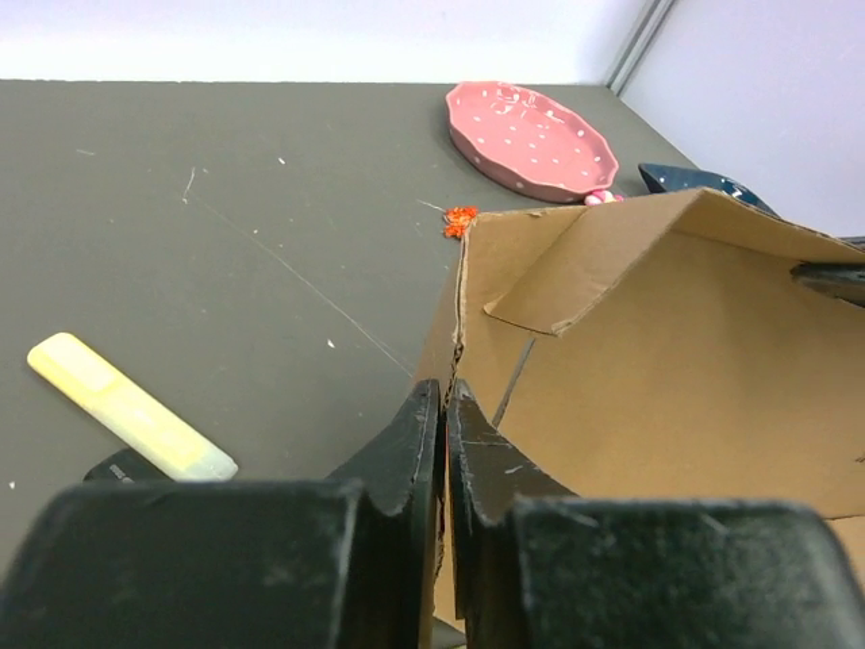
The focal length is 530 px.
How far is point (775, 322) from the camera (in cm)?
21.5
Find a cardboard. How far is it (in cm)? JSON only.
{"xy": [641, 341], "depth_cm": 22.8}
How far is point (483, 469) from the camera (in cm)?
8.4
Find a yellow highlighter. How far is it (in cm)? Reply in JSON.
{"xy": [73, 368], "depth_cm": 25.4}
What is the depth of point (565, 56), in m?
0.730
